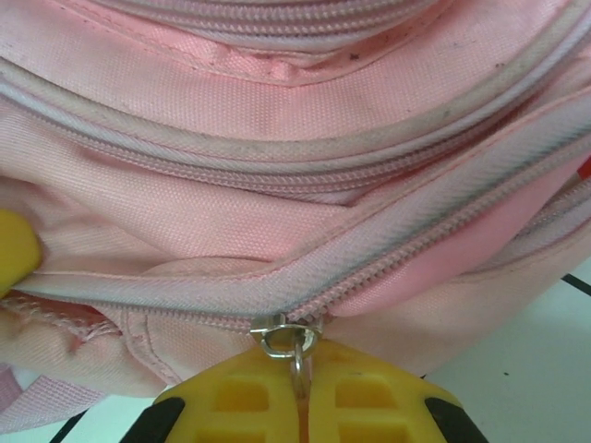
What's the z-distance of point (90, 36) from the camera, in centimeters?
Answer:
8.5 centimeters
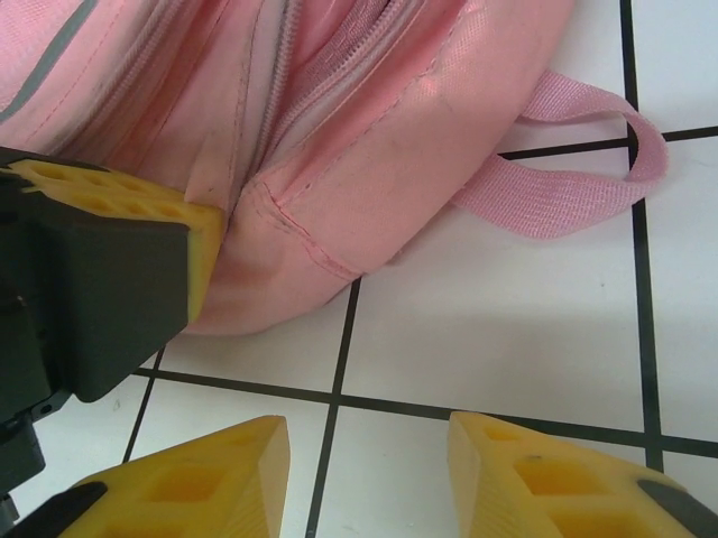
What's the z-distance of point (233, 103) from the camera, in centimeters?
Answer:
14.9 centimeters
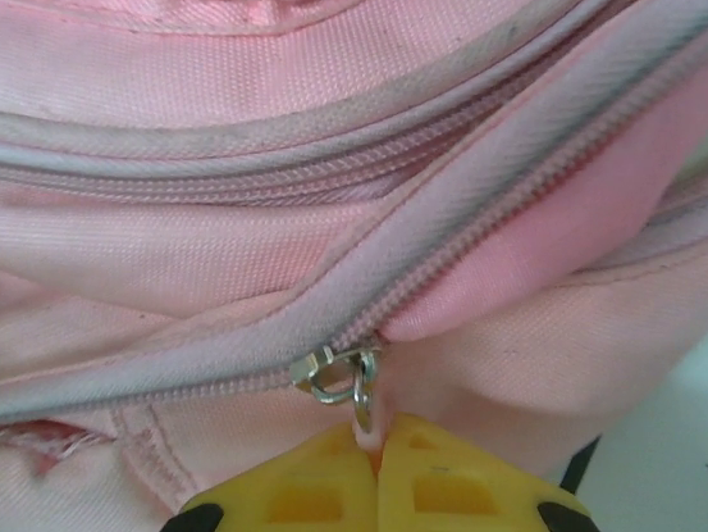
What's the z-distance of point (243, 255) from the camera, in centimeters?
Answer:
8.7 centimeters
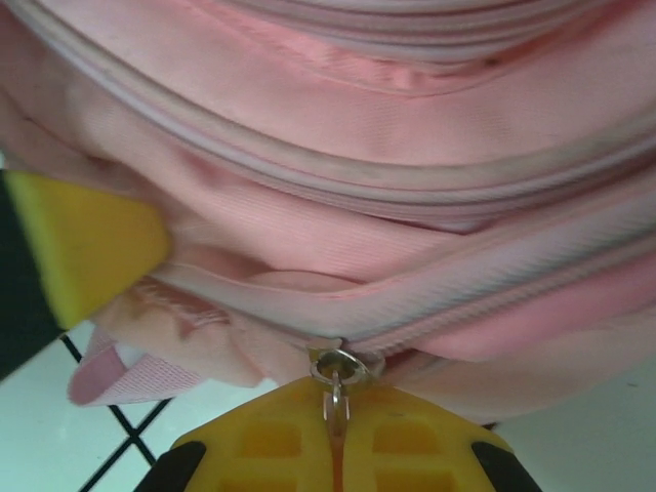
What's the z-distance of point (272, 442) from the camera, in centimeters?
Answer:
7.2 centimeters
